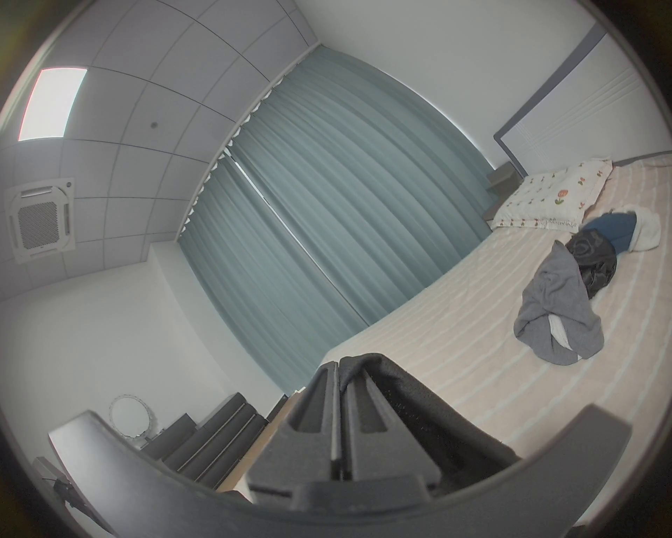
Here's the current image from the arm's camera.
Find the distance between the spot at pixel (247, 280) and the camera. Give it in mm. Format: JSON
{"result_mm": 1925}
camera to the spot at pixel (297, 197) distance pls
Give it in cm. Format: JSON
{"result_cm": 157.0}
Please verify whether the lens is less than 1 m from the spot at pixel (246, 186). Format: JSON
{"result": false}
